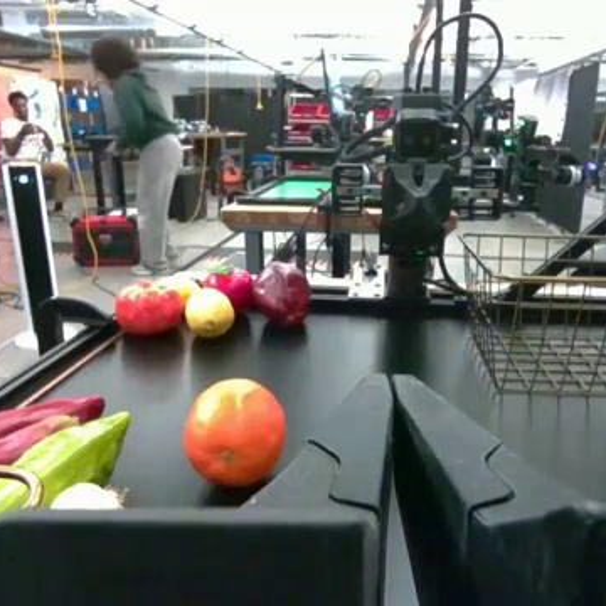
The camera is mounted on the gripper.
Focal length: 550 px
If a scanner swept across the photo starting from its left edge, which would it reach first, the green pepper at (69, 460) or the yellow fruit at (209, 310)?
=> the green pepper
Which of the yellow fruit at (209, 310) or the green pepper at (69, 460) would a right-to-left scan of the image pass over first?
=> the yellow fruit
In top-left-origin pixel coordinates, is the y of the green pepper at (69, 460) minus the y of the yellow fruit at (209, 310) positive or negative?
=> positive
